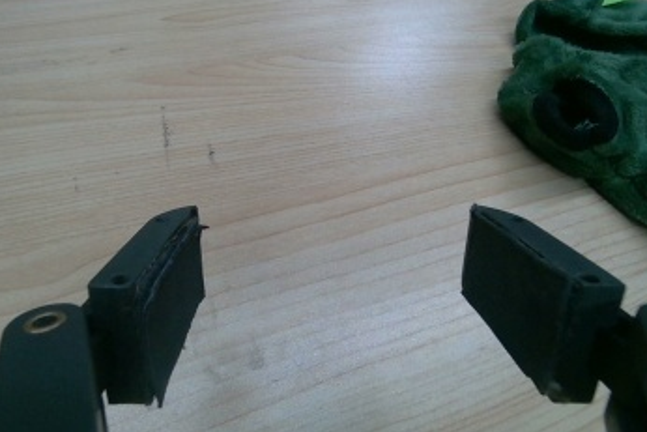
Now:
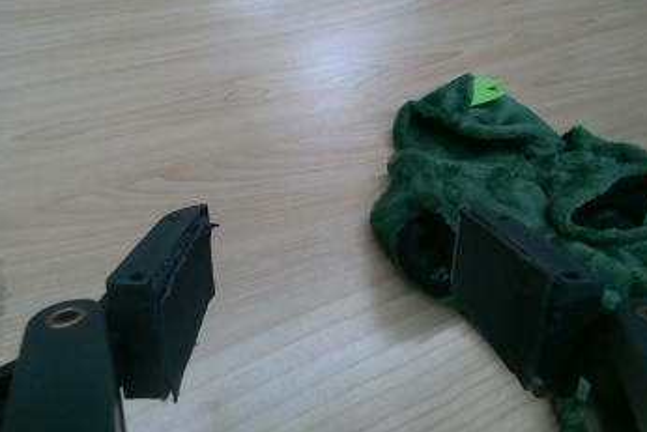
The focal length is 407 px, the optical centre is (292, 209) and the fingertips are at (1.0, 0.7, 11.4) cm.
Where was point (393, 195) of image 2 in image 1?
[522, 75]
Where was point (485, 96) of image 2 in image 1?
out of view
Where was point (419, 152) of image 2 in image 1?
[551, 38]
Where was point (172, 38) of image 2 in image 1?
out of view
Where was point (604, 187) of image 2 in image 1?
out of view
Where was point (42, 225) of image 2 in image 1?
[193, 84]
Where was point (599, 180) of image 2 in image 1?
out of view
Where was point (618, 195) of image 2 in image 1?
out of view
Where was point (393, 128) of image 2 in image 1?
[516, 27]
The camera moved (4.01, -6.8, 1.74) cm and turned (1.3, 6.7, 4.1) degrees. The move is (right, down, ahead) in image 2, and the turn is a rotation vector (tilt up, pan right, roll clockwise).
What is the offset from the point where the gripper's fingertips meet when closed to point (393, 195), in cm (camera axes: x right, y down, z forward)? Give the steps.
Same point in image 1: (522, 75)
Lens distortion: small
With the camera's turn undone = (522, 75) rotated by (-1.3, -6.7, -4.1) degrees = (453, 79)
Parallax in y = 79 - 195 = -116 px
Pixels from centre = 79 - 209 = -130 px
Depth = (focal length * move down - pixels from centre * move ahead) / parallax = (407 * (-6.8) - (-130) * 1.74) / (-116) = (-2767.6 - (-226.2)) / (-116) = -2541.4 / (-116) = 21.9 cm
Right of the camera = (x - centre x) * depth / focal length = (393 - 292) * 21.9 / 407 = 5.4 cm
Down from the camera = (y - centre y) * depth / focal length = (195 - 209) * 21.9 / 407 = -0.8 cm
Offset = (right, down, depth) - fingertips = (5.4, -0.8, 21.9) - (1.0, 0.7, 11.4) = (4.4, -1.5, 10.5) cm
Between the fingers? no
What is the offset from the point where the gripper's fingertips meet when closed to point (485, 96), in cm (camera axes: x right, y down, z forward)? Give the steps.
Same point in image 1: out of view, so can't triangulate
Depth by eye ~ 26.5 cm
Right of the camera = (x - centre x) * depth / focal length = (485 - 292) * 26.5 / 407 = 12.6 cm
Down from the camera = (y - centre y) * depth / focal length = (96 - 209) * 26.5 / 407 = -7.4 cm
Offset = (right, down, depth) - fingertips = (12.6, -7.4, 26.5) - (1.0, 0.7, 11.4) = (11.6, -8.1, 15.1) cm
Between the fingers? no
